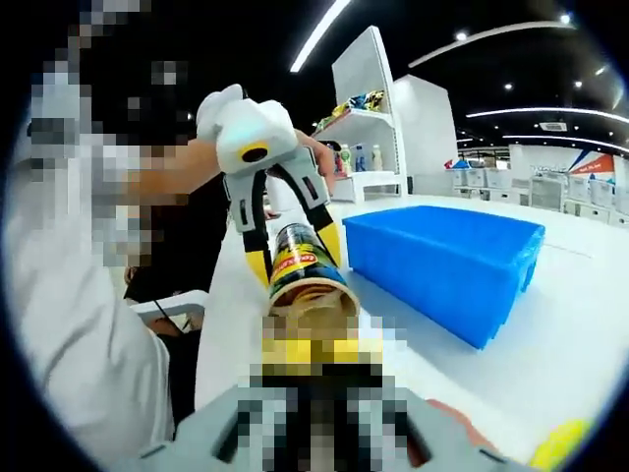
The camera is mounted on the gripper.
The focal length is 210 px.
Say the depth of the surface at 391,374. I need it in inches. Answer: 4.6 inches
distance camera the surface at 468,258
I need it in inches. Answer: 4.6 inches
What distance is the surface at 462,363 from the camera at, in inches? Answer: 4.2 inches
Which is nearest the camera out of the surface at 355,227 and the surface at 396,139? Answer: the surface at 355,227
